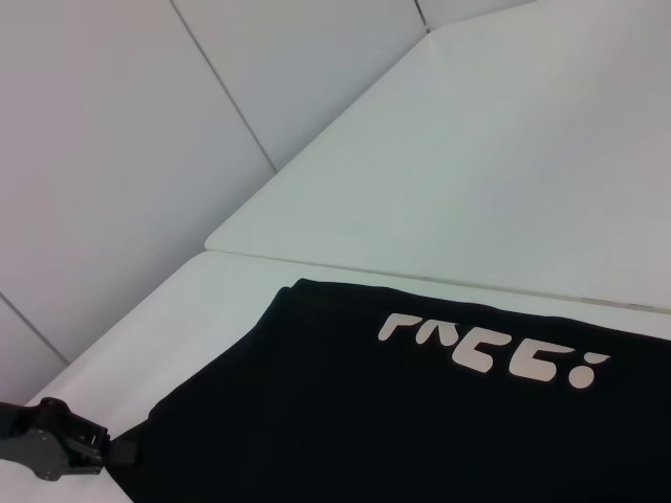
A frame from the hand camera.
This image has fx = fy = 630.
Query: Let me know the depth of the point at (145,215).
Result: roughly 823 millimetres
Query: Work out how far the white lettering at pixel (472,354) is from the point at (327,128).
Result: roughly 596 millimetres
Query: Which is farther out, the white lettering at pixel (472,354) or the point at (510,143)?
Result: the point at (510,143)
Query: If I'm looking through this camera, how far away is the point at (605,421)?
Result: roughly 338 millimetres
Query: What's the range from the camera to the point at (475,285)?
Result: roughly 487 millimetres
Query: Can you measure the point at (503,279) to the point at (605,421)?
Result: roughly 155 millimetres
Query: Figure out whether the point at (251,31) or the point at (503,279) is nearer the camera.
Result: the point at (503,279)
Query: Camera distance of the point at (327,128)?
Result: roughly 956 millimetres
